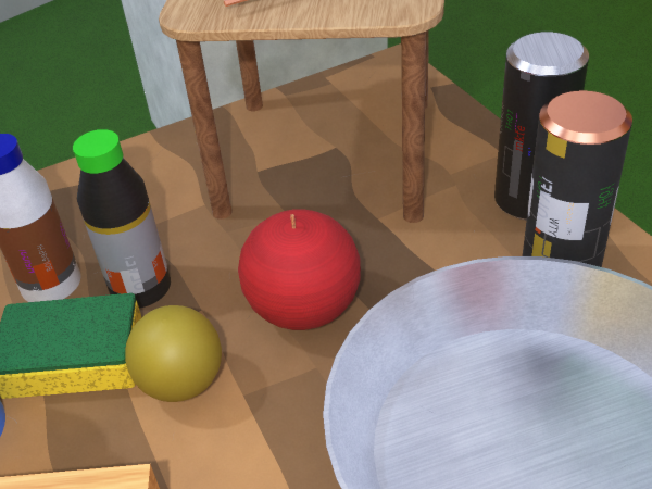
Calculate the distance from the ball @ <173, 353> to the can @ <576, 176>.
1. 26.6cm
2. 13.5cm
1
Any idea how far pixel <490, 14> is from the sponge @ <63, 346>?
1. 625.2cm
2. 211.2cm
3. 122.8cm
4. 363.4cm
2
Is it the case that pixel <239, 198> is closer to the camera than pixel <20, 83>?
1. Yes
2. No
1
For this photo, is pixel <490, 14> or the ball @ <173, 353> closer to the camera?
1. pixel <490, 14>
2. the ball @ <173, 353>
2
